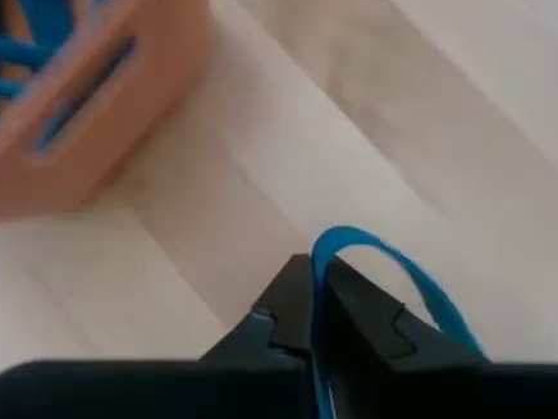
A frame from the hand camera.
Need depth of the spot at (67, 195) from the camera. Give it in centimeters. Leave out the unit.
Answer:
15.9
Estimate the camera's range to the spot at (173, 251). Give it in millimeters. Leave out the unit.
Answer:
176
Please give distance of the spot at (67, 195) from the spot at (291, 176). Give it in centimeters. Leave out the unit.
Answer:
8.8
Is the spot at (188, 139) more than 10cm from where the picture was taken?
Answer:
yep
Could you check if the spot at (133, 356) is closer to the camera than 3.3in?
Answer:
nope
